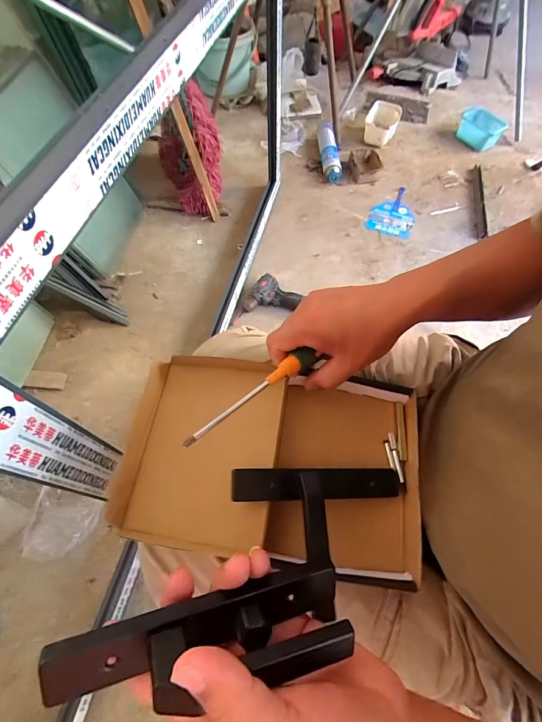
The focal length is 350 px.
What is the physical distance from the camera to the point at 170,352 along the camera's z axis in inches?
41.24

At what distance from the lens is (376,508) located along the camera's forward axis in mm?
370

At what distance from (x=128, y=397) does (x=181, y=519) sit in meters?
0.697

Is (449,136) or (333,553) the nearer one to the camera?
(333,553)

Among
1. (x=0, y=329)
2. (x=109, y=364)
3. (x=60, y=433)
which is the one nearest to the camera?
(x=0, y=329)

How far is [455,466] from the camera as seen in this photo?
0.337 metres

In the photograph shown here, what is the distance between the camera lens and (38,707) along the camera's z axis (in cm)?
66.2

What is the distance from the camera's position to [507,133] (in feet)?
5.402

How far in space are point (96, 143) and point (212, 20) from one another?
417mm

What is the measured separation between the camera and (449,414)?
37.4 centimetres

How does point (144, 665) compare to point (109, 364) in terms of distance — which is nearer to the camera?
point (144, 665)

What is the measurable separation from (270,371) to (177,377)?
0.112 metres

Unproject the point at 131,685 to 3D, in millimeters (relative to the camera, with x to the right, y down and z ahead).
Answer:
(-269, 628, 669)

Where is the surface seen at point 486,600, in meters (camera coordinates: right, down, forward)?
(0.179, 0.199, 0.288)

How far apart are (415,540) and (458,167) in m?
1.696

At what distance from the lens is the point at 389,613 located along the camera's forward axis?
1.100 feet

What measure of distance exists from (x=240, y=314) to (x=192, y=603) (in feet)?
3.017

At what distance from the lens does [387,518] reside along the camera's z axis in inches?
14.37

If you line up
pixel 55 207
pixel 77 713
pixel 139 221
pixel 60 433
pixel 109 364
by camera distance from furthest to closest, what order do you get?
1. pixel 139 221
2. pixel 109 364
3. pixel 77 713
4. pixel 60 433
5. pixel 55 207

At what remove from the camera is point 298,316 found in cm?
34.6

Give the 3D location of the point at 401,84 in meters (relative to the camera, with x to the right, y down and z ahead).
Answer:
(0.735, -1.562, 1.956)

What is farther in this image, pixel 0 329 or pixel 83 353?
pixel 83 353

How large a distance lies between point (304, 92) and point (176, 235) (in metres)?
1.127
